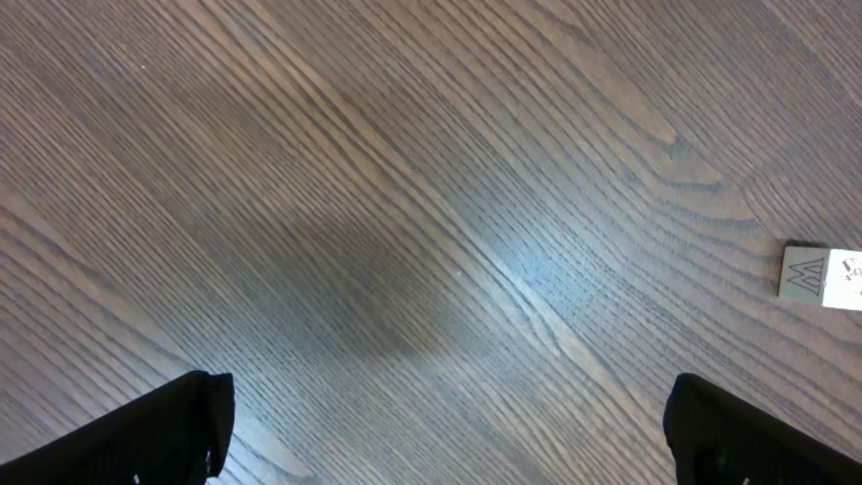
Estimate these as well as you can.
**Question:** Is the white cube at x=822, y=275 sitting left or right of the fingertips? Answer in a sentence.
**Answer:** Aligning the TCP with the white cube at x=822, y=275 requires a shift to the right.

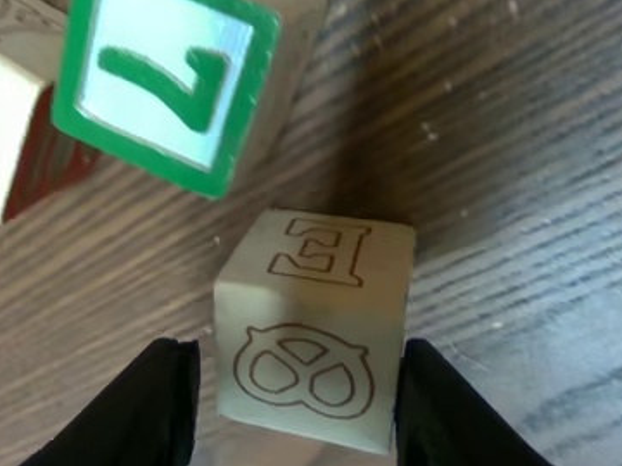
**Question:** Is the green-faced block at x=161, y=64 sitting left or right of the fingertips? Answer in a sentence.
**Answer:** Aligning the TCP with the green-faced block at x=161, y=64 requires a shift to the left.

